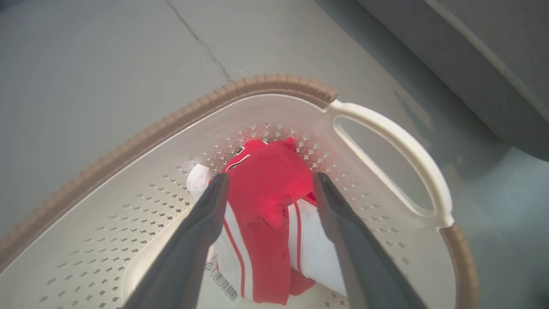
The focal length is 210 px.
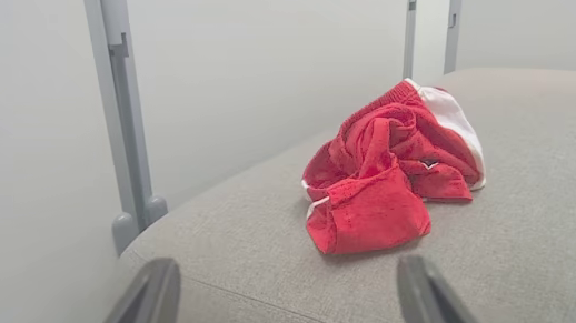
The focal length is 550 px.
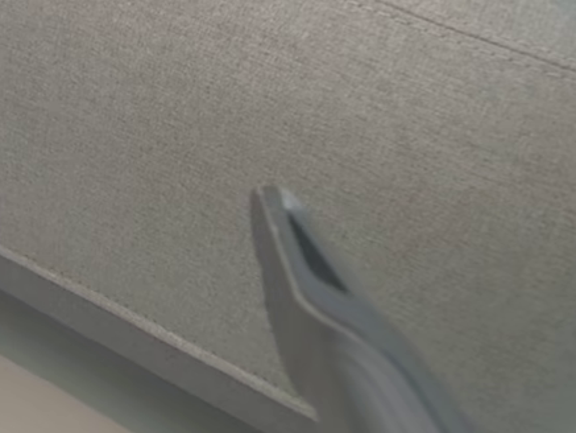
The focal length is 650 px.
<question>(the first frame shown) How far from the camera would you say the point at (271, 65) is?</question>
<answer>0.354 m</answer>
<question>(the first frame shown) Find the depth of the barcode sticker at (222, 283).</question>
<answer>0.251 m</answer>
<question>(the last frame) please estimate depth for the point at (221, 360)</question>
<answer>0.373 m</answer>
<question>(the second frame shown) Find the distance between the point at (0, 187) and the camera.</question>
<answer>0.684 m</answer>
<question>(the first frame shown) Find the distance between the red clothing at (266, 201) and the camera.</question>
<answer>0.178 m</answer>
